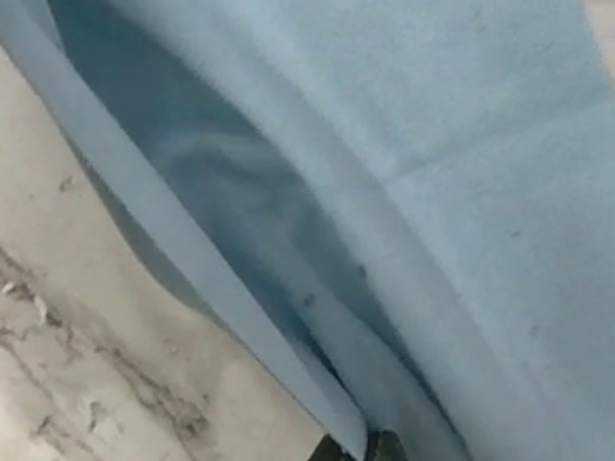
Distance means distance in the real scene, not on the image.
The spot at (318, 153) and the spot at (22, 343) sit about 0.10 meters from each other.
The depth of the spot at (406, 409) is 0.15 meters.
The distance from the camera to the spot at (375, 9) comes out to 0.13 meters.
